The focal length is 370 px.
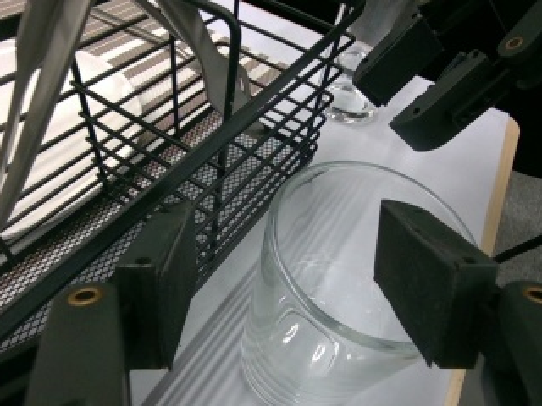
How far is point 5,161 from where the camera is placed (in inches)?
4.64

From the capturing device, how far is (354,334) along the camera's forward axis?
8.6 centimetres

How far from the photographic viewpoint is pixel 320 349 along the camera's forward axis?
0.319 feet

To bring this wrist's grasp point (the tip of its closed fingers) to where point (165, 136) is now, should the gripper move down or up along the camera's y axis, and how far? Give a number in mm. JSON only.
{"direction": "up", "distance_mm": 32}

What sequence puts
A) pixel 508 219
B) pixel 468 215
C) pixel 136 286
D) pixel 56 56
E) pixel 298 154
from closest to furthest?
1. pixel 136 286
2. pixel 56 56
3. pixel 298 154
4. pixel 468 215
5. pixel 508 219

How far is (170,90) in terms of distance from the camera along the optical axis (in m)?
0.310

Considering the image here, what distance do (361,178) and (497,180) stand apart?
24.3 cm

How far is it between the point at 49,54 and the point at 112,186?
125 millimetres

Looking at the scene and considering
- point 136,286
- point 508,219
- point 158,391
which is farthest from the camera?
point 508,219

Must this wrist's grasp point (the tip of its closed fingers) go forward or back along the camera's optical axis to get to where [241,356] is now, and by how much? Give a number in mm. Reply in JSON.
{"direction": "forward", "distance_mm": 72}

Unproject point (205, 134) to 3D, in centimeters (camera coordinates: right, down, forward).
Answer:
(-5.0, -5.3, 28.1)

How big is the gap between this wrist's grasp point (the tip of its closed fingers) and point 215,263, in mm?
77

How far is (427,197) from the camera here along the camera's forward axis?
4.57 inches

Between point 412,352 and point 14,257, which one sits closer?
point 412,352

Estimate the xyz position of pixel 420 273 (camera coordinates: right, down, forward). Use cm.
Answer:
(3.1, 1.4, 7.7)

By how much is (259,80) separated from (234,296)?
215 mm

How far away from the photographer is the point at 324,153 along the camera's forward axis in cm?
29.4

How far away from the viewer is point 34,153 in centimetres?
10.4

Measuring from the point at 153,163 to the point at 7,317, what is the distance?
198 mm

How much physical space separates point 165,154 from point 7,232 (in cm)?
11.1

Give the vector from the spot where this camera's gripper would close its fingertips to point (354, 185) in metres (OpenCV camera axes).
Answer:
(0.025, -0.014, 0.023)

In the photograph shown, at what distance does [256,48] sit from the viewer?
37.6 centimetres

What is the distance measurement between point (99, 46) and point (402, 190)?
1.061 feet

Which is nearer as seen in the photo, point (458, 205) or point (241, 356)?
point (241, 356)

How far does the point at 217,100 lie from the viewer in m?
0.163

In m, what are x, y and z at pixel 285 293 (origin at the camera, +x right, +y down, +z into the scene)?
(0.004, 0.023, 0.094)

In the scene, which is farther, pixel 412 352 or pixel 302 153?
pixel 302 153
